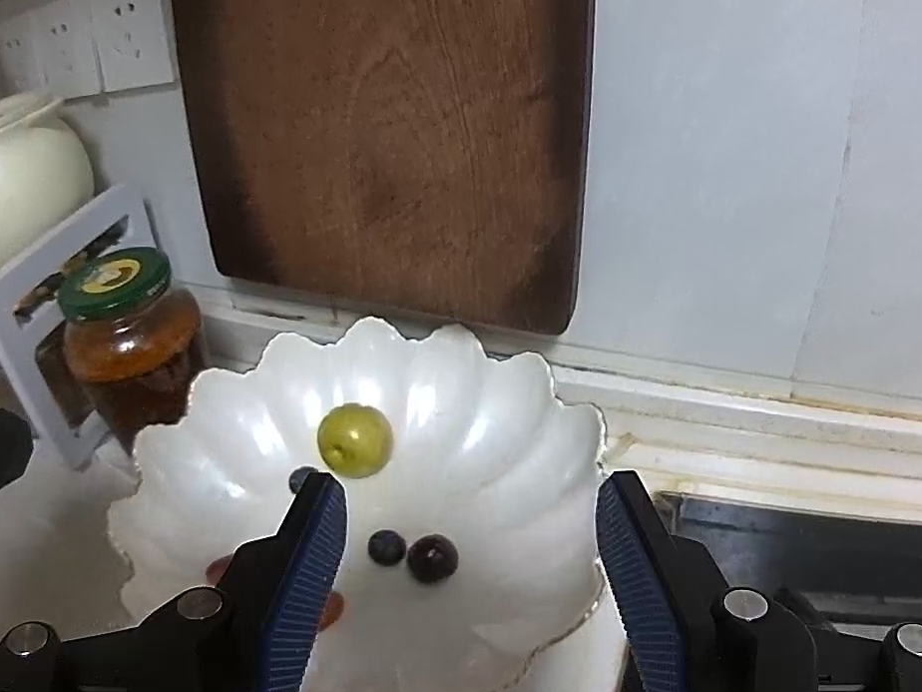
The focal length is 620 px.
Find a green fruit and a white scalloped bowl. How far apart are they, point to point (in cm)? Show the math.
Green fruit: at (353, 436), depth ≈ 36.8 cm
White scalloped bowl: at (492, 463), depth ≈ 39.0 cm
Gap across the image ≈ 8.8 cm
Depth gap = 39.0 − 36.8 = 2.2 cm
Distance = √(gap across the image² + depth gap²) = √(8.8² + 2.2²) = 9.1 cm
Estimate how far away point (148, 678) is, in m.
0.058
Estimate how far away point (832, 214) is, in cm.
30.3
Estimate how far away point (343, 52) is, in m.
0.316
